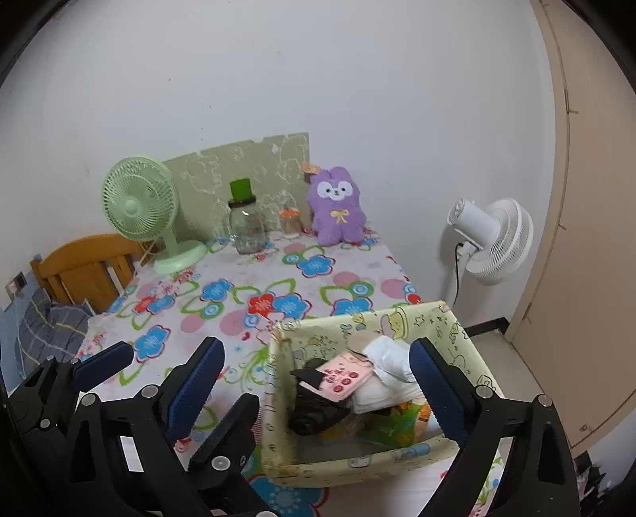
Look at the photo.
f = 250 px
Operator: Please report the distance between the lens and the spot at x=379, y=280.
Robot: around 18.4 in
Operator: The spot at x=373, y=433 or the spot at x=328, y=467, farther from camera?
Robot: the spot at x=373, y=433
Operator: Please tell me the depth of the pink pouch as seen from the camera.
Robot: around 7.6 in
Operator: Locate the purple plush bunny and estimate the distance from the camera (inches).
Robot: x=338, y=207, 23.1 in
